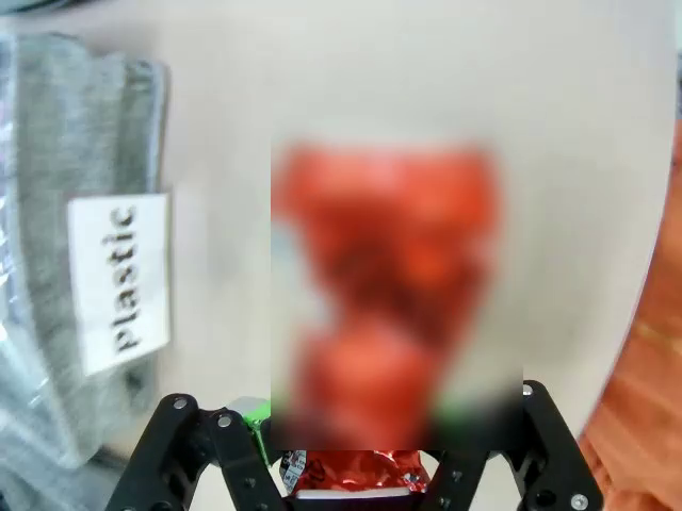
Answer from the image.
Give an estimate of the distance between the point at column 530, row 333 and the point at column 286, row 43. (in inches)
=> Roughly 9.3 inches
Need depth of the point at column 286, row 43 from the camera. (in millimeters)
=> Roughly 205 millimeters
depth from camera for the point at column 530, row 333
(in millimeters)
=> Roughly 225 millimeters
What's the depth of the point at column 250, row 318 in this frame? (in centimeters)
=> Roughly 25.1 centimeters
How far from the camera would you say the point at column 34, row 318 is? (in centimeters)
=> Roughly 15.9 centimeters
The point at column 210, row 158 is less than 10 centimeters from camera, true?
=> No
